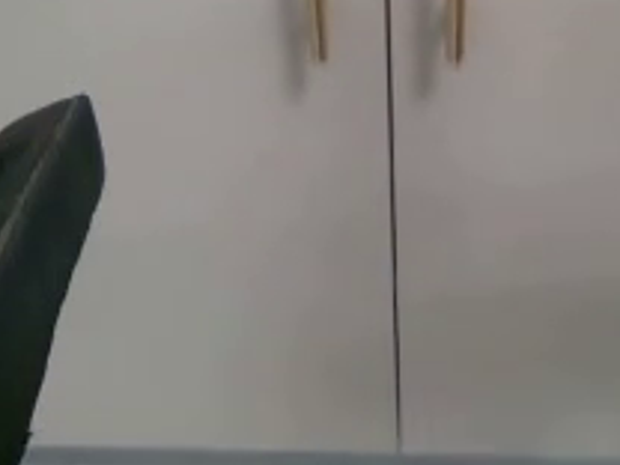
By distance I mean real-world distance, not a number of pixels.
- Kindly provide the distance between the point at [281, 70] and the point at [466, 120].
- 11.2cm
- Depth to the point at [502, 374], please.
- 73.6cm
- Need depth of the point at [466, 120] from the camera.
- 56.7cm
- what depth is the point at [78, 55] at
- 56.0cm
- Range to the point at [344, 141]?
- 58.7cm
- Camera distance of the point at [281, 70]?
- 55.3cm
